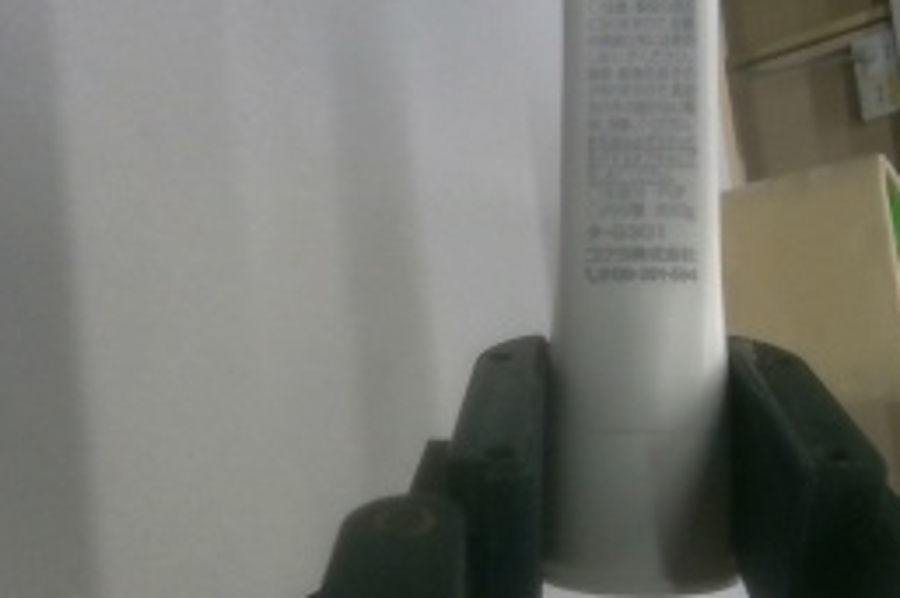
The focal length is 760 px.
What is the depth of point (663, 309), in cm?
7.9
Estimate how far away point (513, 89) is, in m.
0.272
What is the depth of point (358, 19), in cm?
20.8
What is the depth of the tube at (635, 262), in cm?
8.0
